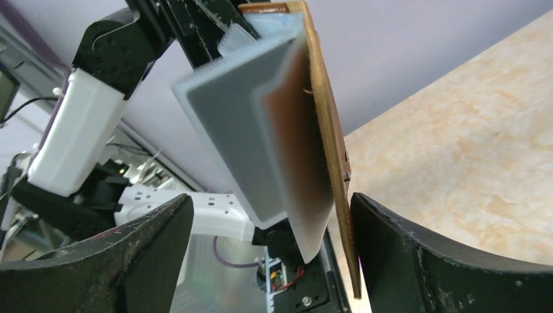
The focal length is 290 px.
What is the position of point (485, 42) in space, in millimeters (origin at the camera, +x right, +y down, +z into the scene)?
(458, -250, 627)

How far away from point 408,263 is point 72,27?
2.288 ft

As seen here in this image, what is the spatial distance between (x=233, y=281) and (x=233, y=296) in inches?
1.29

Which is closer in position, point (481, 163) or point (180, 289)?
point (481, 163)

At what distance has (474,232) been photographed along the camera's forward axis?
378 mm

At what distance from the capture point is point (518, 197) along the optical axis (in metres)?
0.374

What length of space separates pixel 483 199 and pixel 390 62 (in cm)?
36.6

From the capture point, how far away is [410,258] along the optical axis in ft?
0.273

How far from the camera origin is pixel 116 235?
9.0 centimetres

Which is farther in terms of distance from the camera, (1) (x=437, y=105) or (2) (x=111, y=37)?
(1) (x=437, y=105)

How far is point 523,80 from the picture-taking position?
0.484 metres

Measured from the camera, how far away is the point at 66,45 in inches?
22.64

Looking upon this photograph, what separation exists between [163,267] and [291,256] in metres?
0.389

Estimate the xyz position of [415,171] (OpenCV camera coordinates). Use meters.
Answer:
(0.241, 0.026, 0.499)

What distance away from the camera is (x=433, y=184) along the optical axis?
18.25 inches

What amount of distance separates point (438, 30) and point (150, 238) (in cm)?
70.6

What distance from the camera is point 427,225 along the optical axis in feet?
1.394

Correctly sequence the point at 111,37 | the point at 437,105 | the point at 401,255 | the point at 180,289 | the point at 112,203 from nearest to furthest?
1. the point at 401,255
2. the point at 111,37
3. the point at 112,203
4. the point at 437,105
5. the point at 180,289

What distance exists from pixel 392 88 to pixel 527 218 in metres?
0.405

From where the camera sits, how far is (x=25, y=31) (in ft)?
1.819

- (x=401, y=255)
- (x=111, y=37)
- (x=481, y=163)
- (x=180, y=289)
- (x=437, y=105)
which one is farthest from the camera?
(x=180, y=289)

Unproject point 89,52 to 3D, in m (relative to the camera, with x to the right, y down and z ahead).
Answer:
(-0.179, -0.100, 0.277)

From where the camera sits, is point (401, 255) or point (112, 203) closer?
point (401, 255)
